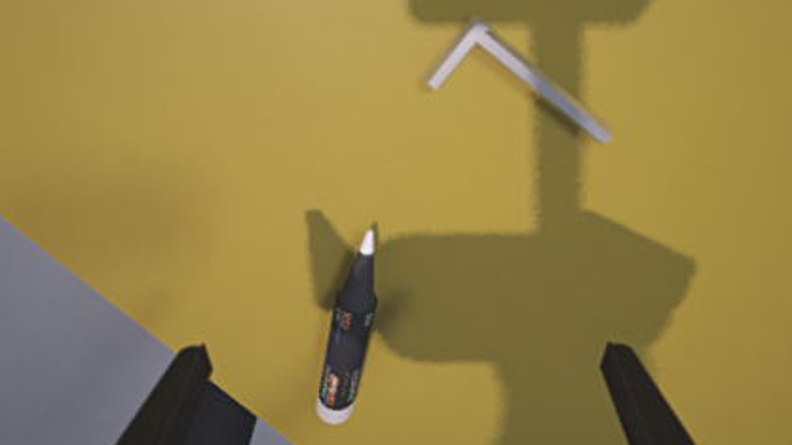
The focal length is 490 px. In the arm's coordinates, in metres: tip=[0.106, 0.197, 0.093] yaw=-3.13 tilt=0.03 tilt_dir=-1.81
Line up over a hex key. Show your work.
Hex key: pixel (519, 71)
Spot straight below the gripper: (408, 176)
Offset right in the picture ~ 0.038 m
Offset up in the picture ~ 0.045 m
Picture right, in the arm's axes = (cos(yaw), sin(yaw)) = (cos(-3.13), sin(-3.13)) = (-1.000, -0.012)
Picture up, in the arm's axes = (-sin(yaw), cos(yaw)) = (0.012, -1.000)
Move = offset right * picture right + offset up * picture up = 0.038 * (-1.000, -0.012) + 0.045 * (0.012, -1.000) = (-0.037, -0.045) m
New position = tip + move = (0.106, 0.197) + (-0.037, -0.045) = (0.069, 0.152) m
Distance to move = sqrt((-0.037)**2 + (-0.045)**2) = 0.058 m
Already lined up (within 0.02 m)? 0.058 >= 0.02, so no
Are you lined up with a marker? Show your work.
Marker: pixel (348, 337)
Spot straight below the gripper: (408, 176)
Offset right in the picture ~ -0.026 m
Offset up in the picture ~ -0.071 m
Picture right, in the arm's axes = (cos(yaw), sin(yaw)) = (cos(-3.13), sin(-3.13)) = (-1.000, -0.012)
Picture up, in the arm's axes = (-sin(yaw), cos(yaw)) = (0.012, -1.000)
Move = offset right * picture right + offset up * picture up = -0.026 * (-1.000, -0.012) + (-0.071) * (0.012, -1.000) = (0.025, 0.071) m
New position = tip + move = (0.106, 0.197) + (0.025, 0.071) = (0.131, 0.268) m
Distance to move = sqrt(0.025**2 + 0.071**2) = 0.075 m
Lined up (within 0.02 m)? 0.075 >= 0.02, so no
